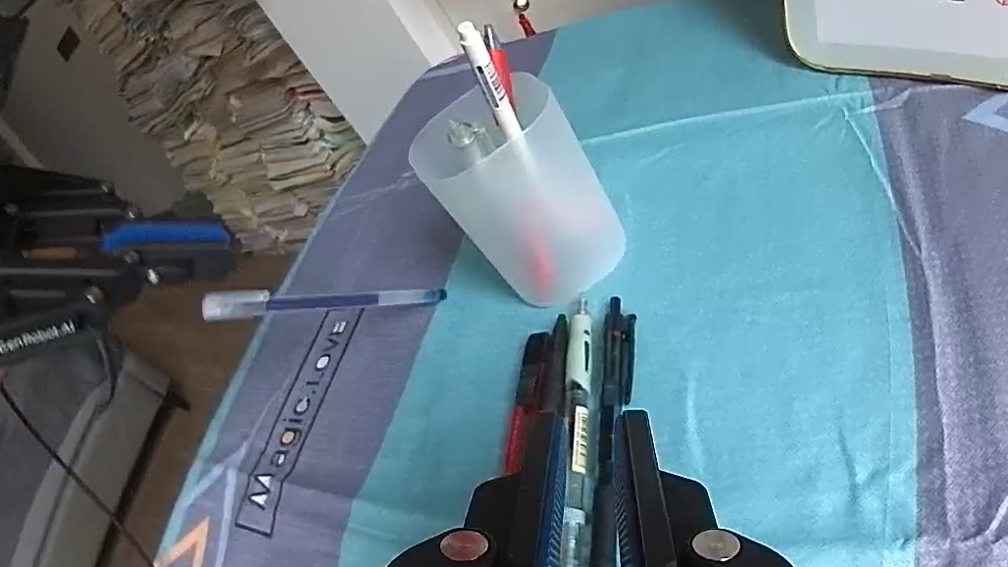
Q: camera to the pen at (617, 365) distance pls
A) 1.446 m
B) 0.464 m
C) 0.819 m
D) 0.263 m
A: D
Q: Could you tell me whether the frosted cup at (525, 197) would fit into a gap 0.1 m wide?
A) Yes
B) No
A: A
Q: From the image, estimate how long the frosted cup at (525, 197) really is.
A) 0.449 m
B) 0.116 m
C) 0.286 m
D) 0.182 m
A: B
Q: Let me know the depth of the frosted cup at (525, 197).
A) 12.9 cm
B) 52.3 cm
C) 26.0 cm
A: C
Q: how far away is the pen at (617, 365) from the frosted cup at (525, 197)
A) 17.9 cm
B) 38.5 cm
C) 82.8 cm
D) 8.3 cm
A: D
